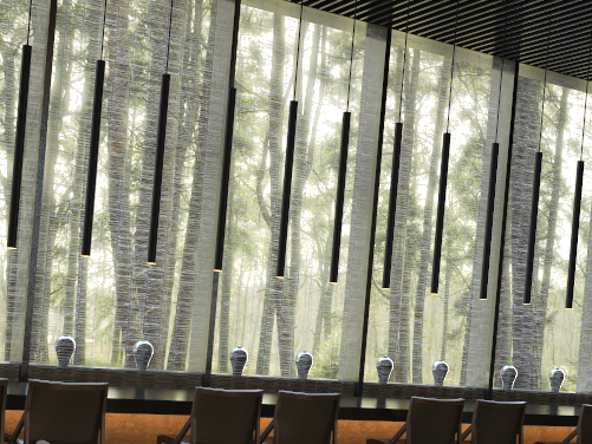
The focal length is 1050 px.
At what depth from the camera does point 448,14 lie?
9.04 metres

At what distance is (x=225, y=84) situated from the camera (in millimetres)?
8715

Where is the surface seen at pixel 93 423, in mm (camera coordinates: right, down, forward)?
(-1164, 1157, 5937)

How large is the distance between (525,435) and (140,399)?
11.8 ft

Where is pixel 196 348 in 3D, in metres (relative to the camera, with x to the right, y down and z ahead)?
(-0.81, 1.03, 8.46)

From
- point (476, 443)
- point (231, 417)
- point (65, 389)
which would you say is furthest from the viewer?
point (476, 443)

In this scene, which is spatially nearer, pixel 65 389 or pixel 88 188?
pixel 65 389

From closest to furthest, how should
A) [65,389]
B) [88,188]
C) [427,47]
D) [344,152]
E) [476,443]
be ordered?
[65,389] → [88,188] → [476,443] → [344,152] → [427,47]

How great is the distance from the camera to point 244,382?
866cm

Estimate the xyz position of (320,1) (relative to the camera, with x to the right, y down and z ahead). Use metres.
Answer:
(0.21, -1.80, 8.89)

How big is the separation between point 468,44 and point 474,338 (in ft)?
8.93

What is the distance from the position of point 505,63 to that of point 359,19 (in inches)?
70.0

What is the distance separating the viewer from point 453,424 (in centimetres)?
722

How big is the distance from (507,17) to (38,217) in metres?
4.15

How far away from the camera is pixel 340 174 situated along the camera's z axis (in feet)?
25.5

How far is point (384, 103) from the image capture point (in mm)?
9426

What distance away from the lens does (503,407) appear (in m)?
7.35

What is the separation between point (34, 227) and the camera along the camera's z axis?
25.6 feet

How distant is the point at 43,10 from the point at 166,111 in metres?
1.69

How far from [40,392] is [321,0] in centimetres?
446

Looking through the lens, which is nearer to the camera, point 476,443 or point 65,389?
point 65,389

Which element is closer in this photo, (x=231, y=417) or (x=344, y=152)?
(x=231, y=417)

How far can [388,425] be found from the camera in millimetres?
7849
